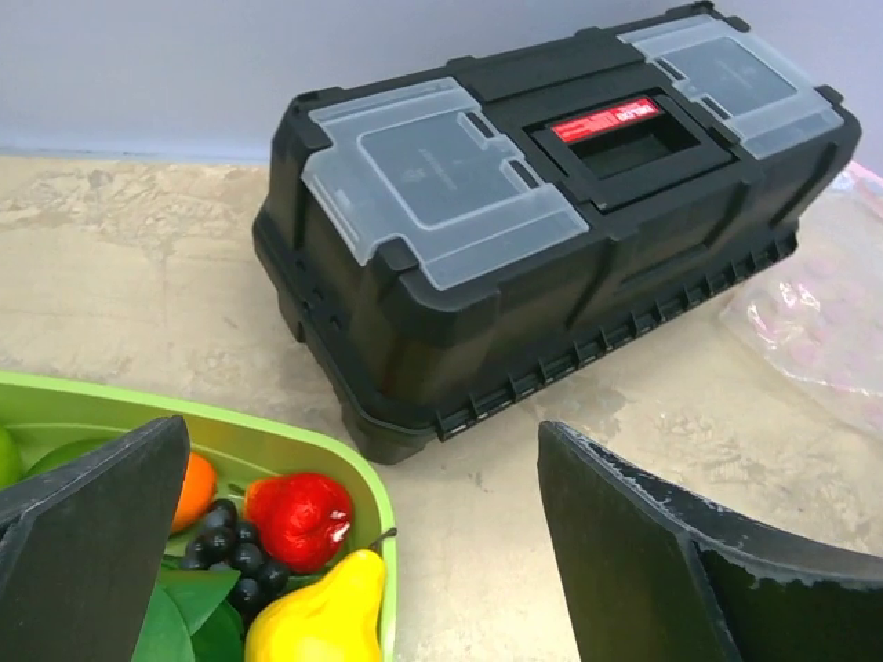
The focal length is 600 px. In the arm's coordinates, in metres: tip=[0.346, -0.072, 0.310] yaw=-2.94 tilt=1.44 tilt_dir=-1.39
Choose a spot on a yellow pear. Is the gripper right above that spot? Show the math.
Yellow pear: at (315, 626)
Spot straight below the gripper: (325, 593)
Error right in the image ≈ -0.004 m
Error up in the image ≈ -0.018 m
Image right, in the arm's axes = (cos(yaw), sin(yaw)) = (cos(-2.94), sin(-2.94)) = (-0.980, -0.200)
Image up, in the arm's axes = (-sin(yaw), cos(yaw)) = (0.200, -0.980)
Move = error right × image right + error up × image up = -0.004 × (-0.980, -0.200) + (-0.018) × (0.200, -0.980) = (0.000, 0.018) m
New position = tip + move = (0.346, -0.072) + (0.000, 0.018) = (0.346, -0.054) m
Length of the move = √(0.000² + 0.018²) = 0.018 m
Lined up (within 0.02 m)? 0.018 < 0.02, so yes
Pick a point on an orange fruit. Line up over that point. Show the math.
Orange fruit: at (197, 493)
Spot straight below the gripper: (325, 593)
Error right in the image ≈ -0.082 m
Error up in the image ≈ 0.068 m
Image right, in the arm's axes = (cos(yaw), sin(yaw)) = (cos(-2.94), sin(-2.94)) = (-0.980, -0.200)
Image up, in the arm's axes = (-sin(yaw), cos(yaw)) = (0.200, -0.980)
Move = error right × image right + error up × image up = -0.082 × (-0.980, -0.200) + 0.068 × (0.200, -0.980) = (0.094, -0.050) m
New position = tip + move = (0.346, -0.072) + (0.094, -0.050) = (0.440, -0.122) m
Length of the move = √(0.094² + (-0.050)²) = 0.106 m
Lined up already (within 0.02 m)? 0.106 ≥ 0.02, so no
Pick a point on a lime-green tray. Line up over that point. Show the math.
Lime-green tray: at (54, 413)
Spot straight below the gripper: (325, 593)
Error right in the image ≈ -0.181 m
Error up in the image ≈ 0.114 m
Image right, in the arm's axes = (cos(yaw), sin(yaw)) = (cos(-2.94), sin(-2.94)) = (-0.980, -0.200)
Image up, in the arm's axes = (-sin(yaw), cos(yaw)) = (0.200, -0.980)
Move = error right × image right + error up × image up = -0.181 × (-0.980, -0.200) + 0.114 × (0.200, -0.980) = (0.200, -0.076) m
New position = tip + move = (0.346, -0.072) + (0.200, -0.076) = (0.546, -0.148) m
Length of the move = √(0.200² + (-0.076)²) = 0.214 m
Lined up already (within 0.02 m)? 0.214 ≥ 0.02, so no
